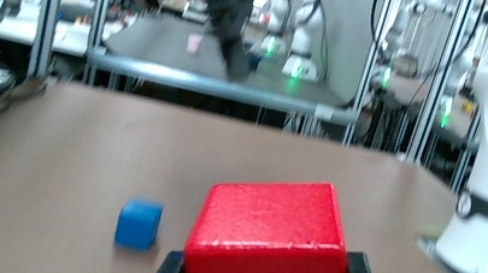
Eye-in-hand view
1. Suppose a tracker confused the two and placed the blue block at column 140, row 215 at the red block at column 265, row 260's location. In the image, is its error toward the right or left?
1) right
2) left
1
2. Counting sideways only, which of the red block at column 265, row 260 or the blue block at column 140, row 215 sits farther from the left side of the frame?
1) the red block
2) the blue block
1
